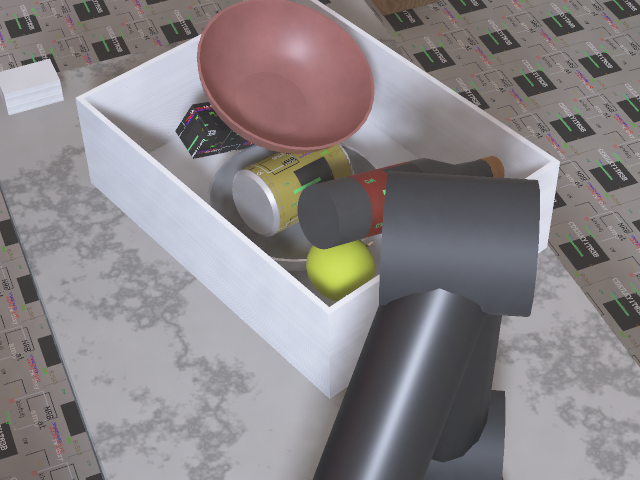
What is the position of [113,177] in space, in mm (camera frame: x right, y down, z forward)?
(-218, -66, 1405)

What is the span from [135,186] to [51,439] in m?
0.934

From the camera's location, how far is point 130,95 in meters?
1.423

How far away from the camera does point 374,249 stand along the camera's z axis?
4.533 feet

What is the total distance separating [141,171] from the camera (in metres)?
1.337

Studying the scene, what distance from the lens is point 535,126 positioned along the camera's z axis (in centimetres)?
271.8

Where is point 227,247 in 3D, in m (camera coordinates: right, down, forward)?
(-0.088, 0.007, 1.263)

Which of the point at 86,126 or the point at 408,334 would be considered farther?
the point at 86,126

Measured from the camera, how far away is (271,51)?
1.418 m

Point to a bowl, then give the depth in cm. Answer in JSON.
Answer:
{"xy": [284, 76], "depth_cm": 141.9}

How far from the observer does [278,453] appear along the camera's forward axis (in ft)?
3.957

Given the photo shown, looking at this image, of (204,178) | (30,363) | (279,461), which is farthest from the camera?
(30,363)

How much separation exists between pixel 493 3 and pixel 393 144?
1613 millimetres

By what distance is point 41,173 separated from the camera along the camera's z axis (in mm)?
1476

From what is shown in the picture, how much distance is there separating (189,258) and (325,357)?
0.214 metres

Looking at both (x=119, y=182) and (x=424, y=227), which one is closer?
(x=424, y=227)

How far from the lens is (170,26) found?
2.977 meters

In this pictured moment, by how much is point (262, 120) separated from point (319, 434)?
348 mm
